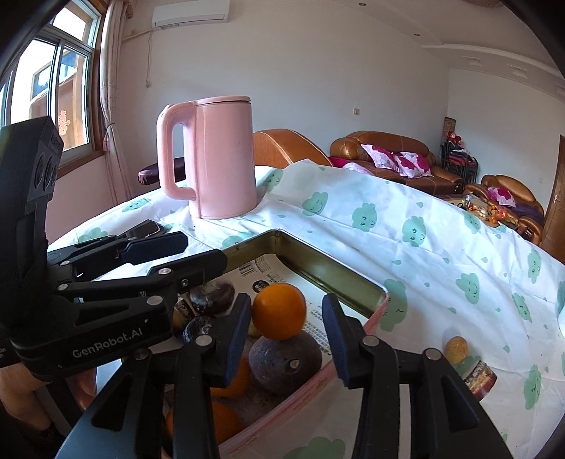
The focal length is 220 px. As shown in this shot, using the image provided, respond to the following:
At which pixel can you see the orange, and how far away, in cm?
[279, 311], 10.7 cm

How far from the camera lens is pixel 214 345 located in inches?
2.87

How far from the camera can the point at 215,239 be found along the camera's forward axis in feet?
1.007

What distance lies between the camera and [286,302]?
109 millimetres

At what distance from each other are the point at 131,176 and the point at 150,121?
0.599 metres

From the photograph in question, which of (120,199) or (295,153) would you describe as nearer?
(295,153)

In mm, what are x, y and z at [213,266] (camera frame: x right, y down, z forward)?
(-45, 14, 130)

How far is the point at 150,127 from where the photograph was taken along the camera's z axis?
5.361ft

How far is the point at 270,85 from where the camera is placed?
6.247 ft

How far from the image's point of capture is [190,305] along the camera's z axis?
6.59 inches

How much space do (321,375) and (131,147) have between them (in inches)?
95.67

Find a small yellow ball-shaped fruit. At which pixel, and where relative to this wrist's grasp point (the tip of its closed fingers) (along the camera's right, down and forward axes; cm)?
[456,350], offset (15.5, 6.1, 0.3)

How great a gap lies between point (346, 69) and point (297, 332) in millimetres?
3072

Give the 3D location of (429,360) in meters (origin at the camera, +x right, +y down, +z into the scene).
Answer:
(0.055, 0.045, 0.060)

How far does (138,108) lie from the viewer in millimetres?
1464

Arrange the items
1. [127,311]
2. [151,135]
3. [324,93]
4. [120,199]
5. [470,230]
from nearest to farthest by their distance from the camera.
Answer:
[127,311], [470,230], [120,199], [151,135], [324,93]

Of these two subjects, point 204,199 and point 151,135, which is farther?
point 151,135

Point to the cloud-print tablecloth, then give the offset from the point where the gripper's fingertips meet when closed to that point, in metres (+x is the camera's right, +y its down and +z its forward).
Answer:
(424,247), offset (0.222, -0.029, 0.168)

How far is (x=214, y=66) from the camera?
1.569m

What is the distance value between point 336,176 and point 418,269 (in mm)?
240
